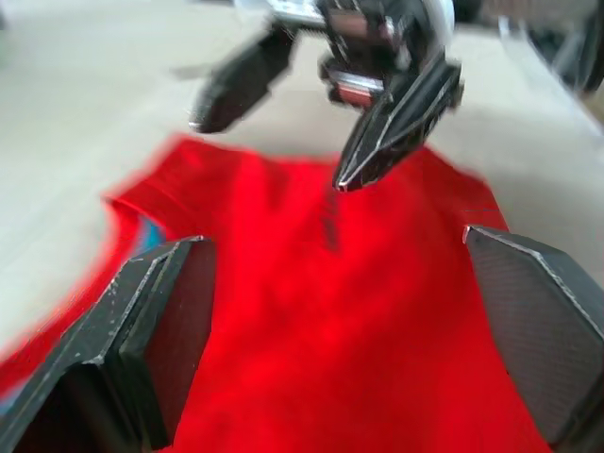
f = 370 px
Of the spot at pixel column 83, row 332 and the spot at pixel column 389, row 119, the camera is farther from the spot at pixel column 389, row 119.
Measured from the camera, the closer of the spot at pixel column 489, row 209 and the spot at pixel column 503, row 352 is the spot at pixel column 503, row 352.
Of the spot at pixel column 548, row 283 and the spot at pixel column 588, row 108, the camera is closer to the spot at pixel column 548, row 283.
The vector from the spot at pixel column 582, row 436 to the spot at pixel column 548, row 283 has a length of 2.5 cm.
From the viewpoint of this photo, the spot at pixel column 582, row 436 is 6.0 cm away.
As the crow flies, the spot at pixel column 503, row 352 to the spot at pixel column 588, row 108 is 30.2 cm.
